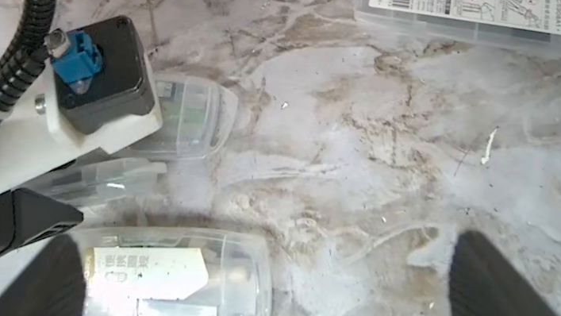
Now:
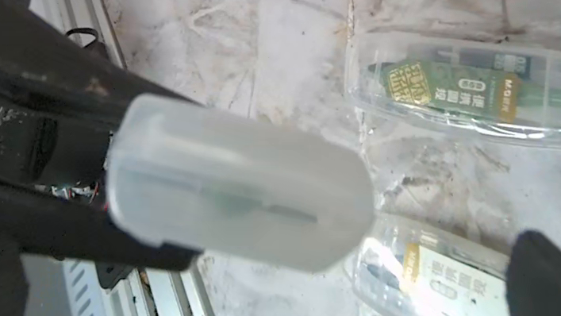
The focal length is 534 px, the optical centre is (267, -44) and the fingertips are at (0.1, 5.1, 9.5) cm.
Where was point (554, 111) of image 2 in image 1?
[189, 126]
